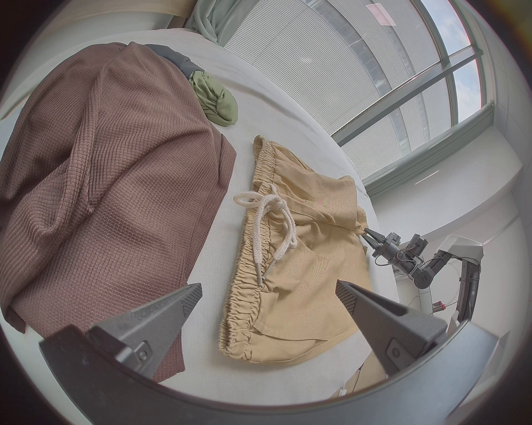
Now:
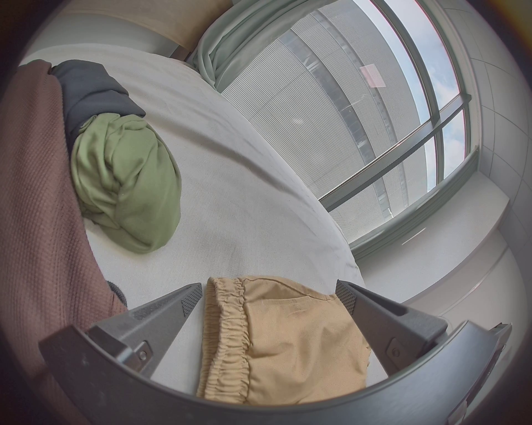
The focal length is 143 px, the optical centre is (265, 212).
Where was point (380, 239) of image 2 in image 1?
[394, 176]
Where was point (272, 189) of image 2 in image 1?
[283, 114]
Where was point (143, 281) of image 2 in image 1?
[228, 134]
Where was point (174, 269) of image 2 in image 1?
[239, 134]
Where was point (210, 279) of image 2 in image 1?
[256, 137]
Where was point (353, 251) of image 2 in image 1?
[366, 186]
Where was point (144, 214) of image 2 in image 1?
[228, 108]
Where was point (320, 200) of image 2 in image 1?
[333, 135]
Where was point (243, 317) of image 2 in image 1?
[272, 150]
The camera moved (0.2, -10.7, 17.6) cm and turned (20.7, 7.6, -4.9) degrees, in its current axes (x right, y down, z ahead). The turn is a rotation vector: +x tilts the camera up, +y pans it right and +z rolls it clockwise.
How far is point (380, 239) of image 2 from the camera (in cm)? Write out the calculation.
Same point in image 1: (394, 176)
Lens distortion: too large to triangulate
Estimated depth ≈ 149.8 cm
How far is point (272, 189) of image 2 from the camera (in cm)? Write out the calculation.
Same point in image 1: (283, 114)
Lens distortion: too large to triangulate
Estimated depth ≈ 39.3 cm
